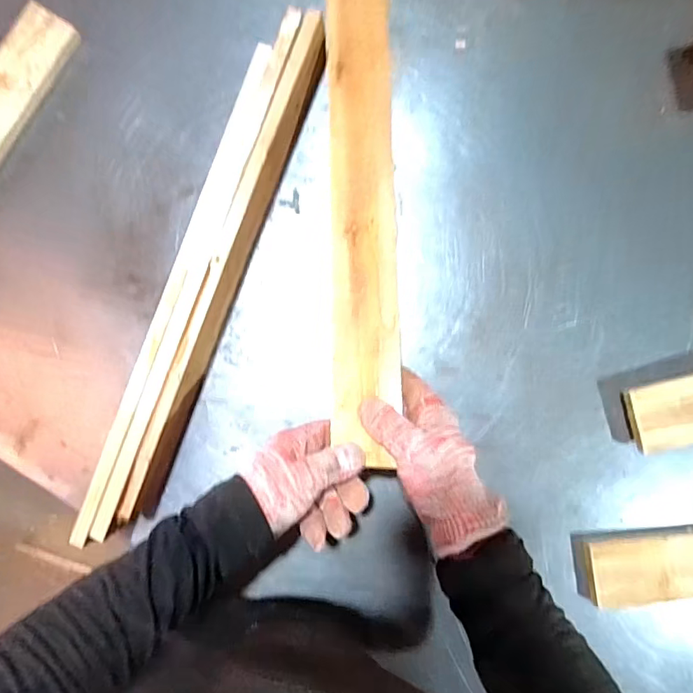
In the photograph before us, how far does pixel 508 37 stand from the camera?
50.5 centimetres

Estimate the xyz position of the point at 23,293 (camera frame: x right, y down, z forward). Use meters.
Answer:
(-0.343, -0.056, 0.502)

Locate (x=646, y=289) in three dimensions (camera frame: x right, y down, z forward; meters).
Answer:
(0.299, -0.057, 0.498)

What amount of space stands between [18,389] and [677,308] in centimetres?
68.4

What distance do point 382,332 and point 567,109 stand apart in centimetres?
31.1

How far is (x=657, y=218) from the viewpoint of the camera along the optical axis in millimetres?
497

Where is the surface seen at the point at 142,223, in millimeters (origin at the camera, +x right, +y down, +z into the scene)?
(-216, -130, 506)

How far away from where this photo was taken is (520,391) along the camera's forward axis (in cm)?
48.8

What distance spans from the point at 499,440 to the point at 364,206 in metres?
0.261

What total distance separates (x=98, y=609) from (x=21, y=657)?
45 mm

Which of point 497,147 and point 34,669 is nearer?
point 34,669

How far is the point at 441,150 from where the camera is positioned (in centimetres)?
50.4

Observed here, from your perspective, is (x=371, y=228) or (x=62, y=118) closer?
(x=371, y=228)

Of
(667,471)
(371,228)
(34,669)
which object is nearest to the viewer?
(34,669)

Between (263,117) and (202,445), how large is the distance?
1.061ft

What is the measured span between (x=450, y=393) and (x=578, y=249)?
0.632 feet

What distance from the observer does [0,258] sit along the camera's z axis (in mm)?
503

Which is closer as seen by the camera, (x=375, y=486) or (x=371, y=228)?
(x=371, y=228)

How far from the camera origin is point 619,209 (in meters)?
0.500

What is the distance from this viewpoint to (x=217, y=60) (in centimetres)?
51.6

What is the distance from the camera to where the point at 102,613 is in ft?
0.975

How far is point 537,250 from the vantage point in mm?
497

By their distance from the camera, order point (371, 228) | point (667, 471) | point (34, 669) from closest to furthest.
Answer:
point (34, 669) < point (371, 228) < point (667, 471)
